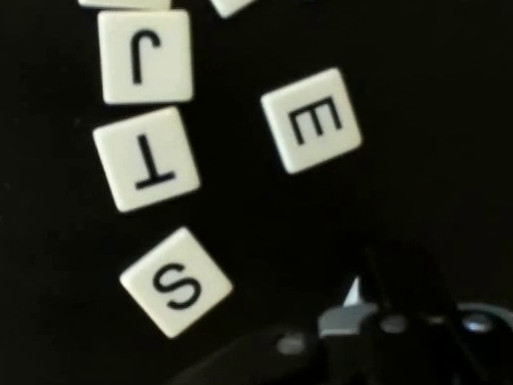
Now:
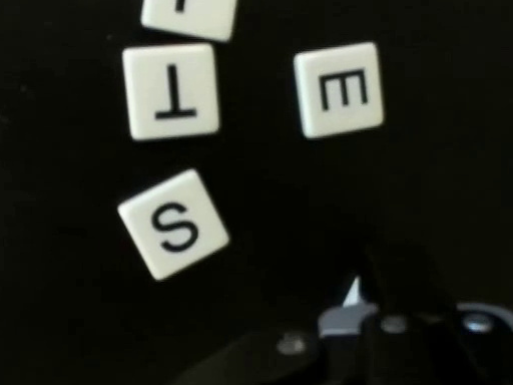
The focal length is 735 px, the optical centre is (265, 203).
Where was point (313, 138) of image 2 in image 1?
[295, 173]
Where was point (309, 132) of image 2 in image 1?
[290, 168]
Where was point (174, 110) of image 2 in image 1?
[153, 177]
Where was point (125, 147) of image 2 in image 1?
[114, 220]
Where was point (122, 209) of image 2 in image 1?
[124, 278]
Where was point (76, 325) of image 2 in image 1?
out of view
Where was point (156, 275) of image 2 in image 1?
[168, 333]
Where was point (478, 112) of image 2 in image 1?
[458, 111]
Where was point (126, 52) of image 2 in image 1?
[96, 132]
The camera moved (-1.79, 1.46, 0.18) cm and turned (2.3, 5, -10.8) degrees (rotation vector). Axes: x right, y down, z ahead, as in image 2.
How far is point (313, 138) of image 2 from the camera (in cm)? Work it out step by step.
Same point in image 1: (295, 173)
Lens distortion: small
Corrected for the turn = (295, 173) rotated by (-2.3, -5, 10.8) degrees = (234, 202)
Shift in x = 234 - 313 = -79 px
Pixels from centre = 234 - 265 = -31 px
Depth = (focal length * move right - pixels from centre * move ahead) / shift = (735 * (-1.79) - (-31) * 0.18) / (-79) = (-1315.65 - (-5.58)) / (-79) = -1310.07 / (-79) = 16.6 cm
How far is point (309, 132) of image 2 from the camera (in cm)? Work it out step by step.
Same point in image 1: (290, 168)
Lens distortion: small
Corrected for the turn = (290, 168) rotated by (-2.3, -5, 10.8) degrees = (230, 197)
Shift in x = 230 - 309 = -79 px
Pixels from centre = 230 - 265 = -35 px
Depth = (focal length * move right - pixels from centre * move ahead) / shift = (735 * (-1.79) - (-35) * 0.18) / (-79) = (-1315.65 - (-6.3)) / (-79) = -1309.35 / (-79) = 16.6 cm
